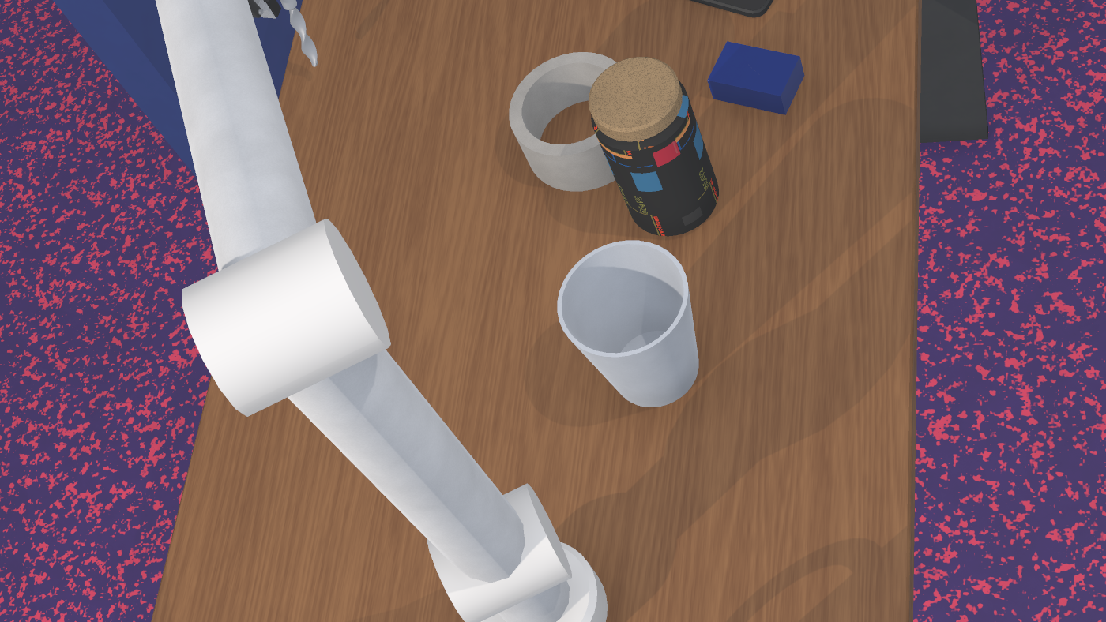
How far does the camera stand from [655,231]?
1.207 meters

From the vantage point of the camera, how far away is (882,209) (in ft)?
3.858

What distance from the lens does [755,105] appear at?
4.090 ft

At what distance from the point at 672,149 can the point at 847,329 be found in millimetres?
173

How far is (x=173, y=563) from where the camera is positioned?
119.3cm

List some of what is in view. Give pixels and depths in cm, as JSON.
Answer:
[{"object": "cup", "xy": [631, 316], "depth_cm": 115.8}]

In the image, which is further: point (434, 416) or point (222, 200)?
point (434, 416)

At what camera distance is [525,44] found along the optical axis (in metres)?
1.347

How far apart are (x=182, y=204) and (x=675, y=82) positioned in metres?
1.604

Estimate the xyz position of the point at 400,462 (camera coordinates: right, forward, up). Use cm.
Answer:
(-7.5, 80.7, -7.4)

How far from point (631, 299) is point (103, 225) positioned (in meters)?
1.646

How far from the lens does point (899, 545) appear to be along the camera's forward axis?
104.9 cm

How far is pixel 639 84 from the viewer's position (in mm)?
1118

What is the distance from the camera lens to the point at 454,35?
54.07 inches

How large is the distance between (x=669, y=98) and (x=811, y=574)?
32.8cm

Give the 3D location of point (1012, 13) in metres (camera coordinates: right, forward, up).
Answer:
(0.647, 2.319, 0.419)

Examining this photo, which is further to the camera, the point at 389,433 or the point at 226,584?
the point at 226,584

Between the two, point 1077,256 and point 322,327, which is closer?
point 322,327
